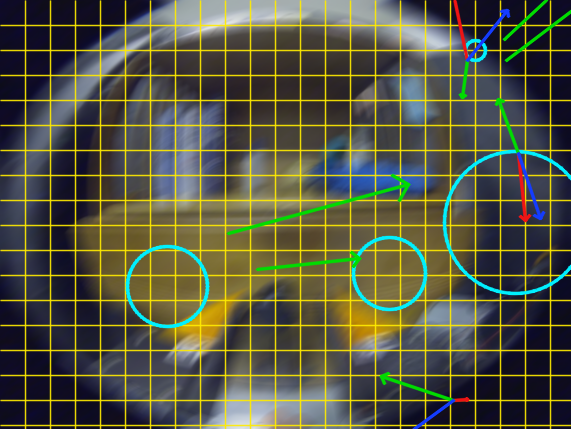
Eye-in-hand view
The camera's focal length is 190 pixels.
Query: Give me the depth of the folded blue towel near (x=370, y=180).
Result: Roughly 9.9 in from the viewpoint.
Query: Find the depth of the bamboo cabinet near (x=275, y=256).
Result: Around 7.0 in.
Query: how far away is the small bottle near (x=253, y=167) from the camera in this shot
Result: I'd say 17.9 in.
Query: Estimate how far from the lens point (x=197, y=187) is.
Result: The camera is 15.7 in from point (x=197, y=187).
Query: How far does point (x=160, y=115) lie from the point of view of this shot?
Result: Close to 13.1 in.
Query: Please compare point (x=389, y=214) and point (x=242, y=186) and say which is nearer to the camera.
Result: Point (x=389, y=214) is closest.
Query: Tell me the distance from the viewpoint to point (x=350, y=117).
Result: Maybe 20.4 in.
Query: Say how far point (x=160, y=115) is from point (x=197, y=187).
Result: Approximately 9.3 in.
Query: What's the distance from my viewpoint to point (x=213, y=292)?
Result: Somewhere near 7.3 in.
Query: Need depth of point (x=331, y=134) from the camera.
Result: I'd estimate 20.8 in.
